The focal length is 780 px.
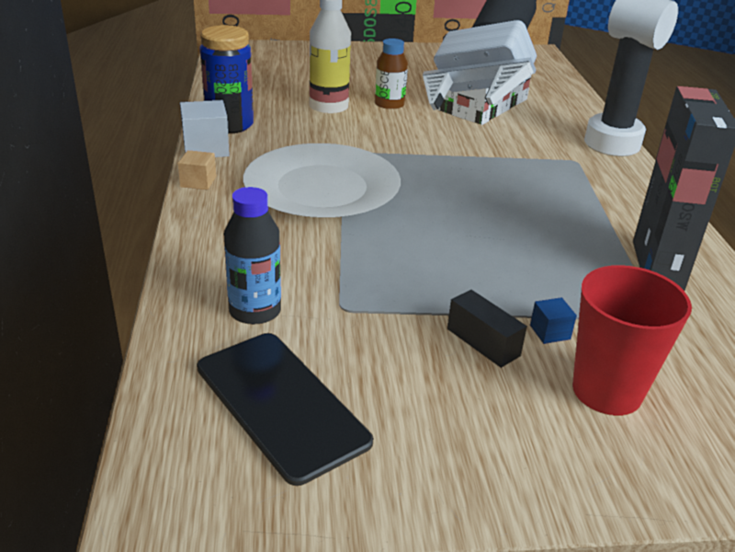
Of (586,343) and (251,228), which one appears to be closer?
(586,343)

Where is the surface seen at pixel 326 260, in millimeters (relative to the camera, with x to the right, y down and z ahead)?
(-42, -16, 808)

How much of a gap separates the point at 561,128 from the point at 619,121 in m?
0.101

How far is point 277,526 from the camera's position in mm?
536

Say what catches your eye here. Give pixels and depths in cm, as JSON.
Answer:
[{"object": "cube", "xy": [552, 320], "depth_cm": 69.8}, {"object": "bottle", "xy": [329, 59], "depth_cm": 107.7}, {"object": "cup", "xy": [621, 347], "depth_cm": 59.0}, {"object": "block", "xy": [205, 127], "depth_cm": 96.4}]

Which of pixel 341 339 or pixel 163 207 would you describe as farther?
pixel 163 207

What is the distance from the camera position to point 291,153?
3.202ft

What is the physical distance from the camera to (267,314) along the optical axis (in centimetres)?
71.5

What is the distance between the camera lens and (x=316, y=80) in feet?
3.609

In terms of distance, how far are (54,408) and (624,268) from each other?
96.8cm

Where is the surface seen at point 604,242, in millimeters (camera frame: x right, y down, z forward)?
(261, -37, 859)

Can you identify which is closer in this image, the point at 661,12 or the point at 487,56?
the point at 487,56

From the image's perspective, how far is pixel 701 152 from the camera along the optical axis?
0.698 meters

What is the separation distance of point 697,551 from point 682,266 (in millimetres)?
306

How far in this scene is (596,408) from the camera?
64.2 cm

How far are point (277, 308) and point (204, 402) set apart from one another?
128mm

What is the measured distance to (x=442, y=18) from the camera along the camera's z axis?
137.8 cm

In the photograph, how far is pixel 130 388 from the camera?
0.640 m
